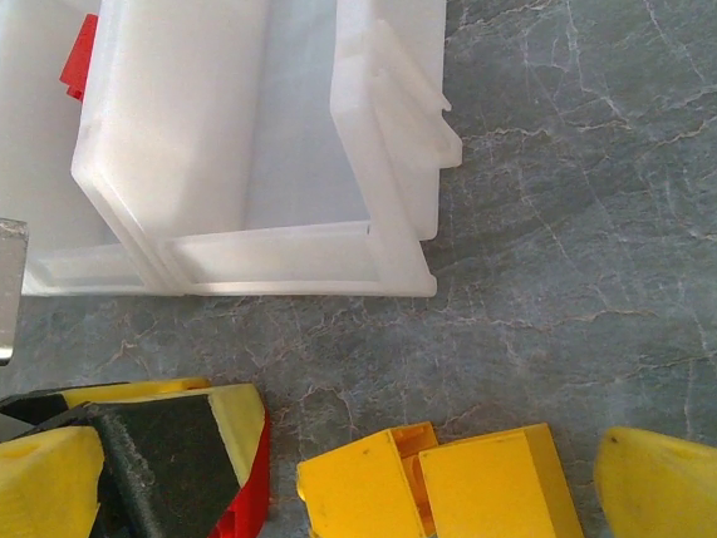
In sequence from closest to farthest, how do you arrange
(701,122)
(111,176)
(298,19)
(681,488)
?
(681,488) < (701,122) < (111,176) < (298,19)

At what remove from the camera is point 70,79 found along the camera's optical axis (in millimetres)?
249

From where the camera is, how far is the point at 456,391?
172 millimetres

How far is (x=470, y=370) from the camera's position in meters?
0.172

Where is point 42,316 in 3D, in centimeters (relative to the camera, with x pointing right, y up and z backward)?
(-21.8, -3.3, -33.1)

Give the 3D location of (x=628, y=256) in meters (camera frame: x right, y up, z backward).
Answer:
(0.083, 0.004, -0.153)

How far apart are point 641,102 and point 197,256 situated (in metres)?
0.166

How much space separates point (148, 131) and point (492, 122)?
13.4cm

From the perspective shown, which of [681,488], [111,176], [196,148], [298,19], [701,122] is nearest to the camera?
[681,488]

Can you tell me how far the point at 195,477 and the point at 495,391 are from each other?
0.102 meters

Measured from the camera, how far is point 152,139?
19.5 centimetres

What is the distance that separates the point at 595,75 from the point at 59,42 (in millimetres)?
287

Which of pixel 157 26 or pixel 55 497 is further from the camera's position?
pixel 157 26

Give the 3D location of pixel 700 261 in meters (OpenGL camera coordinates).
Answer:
(0.099, 0.002, -0.143)

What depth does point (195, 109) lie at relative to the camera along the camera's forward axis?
21.4 centimetres

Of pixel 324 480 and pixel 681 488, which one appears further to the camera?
pixel 324 480

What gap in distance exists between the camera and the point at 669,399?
140 mm

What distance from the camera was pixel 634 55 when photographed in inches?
6.40

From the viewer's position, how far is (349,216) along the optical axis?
0.208m

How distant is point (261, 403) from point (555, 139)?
0.511 ft

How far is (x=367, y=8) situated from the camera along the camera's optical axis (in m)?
0.124

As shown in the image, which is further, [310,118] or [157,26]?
[310,118]

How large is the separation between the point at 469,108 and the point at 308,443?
148 millimetres
